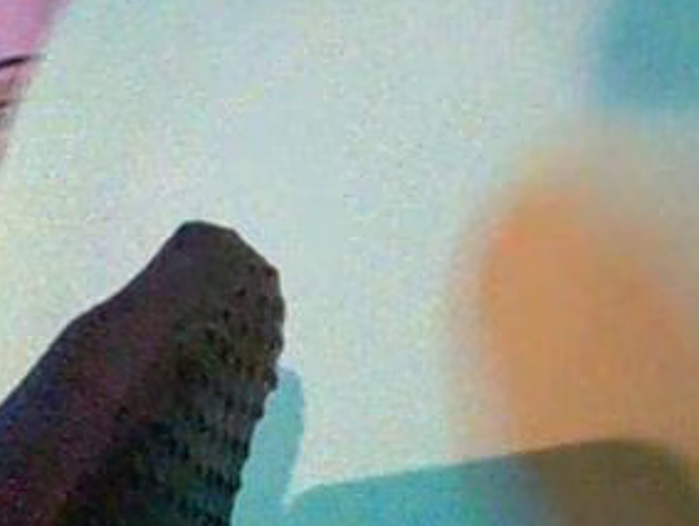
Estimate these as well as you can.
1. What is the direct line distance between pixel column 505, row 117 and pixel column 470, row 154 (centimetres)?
0.8 centimetres
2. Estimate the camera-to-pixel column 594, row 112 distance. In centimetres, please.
12.5 centimetres
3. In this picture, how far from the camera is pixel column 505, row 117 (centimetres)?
13.8 centimetres
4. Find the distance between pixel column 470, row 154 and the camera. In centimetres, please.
14.3 centimetres
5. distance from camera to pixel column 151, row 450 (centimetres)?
7.4 centimetres
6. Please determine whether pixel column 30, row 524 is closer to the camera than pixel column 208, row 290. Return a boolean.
True
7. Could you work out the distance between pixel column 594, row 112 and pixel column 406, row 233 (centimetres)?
3.6 centimetres
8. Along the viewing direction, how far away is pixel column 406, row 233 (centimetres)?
14.7 centimetres
